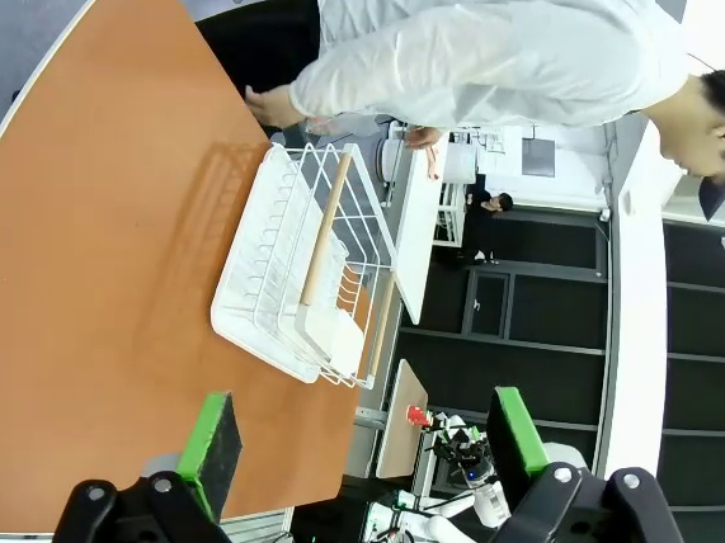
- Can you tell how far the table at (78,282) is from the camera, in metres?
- The table at (78,282) sits about 0.378 metres away.
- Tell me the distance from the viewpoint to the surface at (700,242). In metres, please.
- About 4.517 metres from the camera.
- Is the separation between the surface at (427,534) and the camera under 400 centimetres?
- Yes.
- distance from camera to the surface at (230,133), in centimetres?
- The camera is 60.0 centimetres from the surface at (230,133).
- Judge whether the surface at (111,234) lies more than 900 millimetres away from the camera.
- No.
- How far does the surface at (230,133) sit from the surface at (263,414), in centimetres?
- Best guess: 46.5 centimetres.
